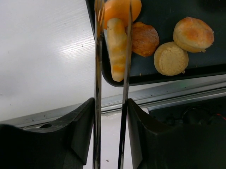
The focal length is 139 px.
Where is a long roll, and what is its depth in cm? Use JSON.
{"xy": [116, 49], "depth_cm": 24.2}
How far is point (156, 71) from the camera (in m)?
0.306
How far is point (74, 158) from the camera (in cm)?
8.1
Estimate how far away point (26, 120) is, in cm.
44.6
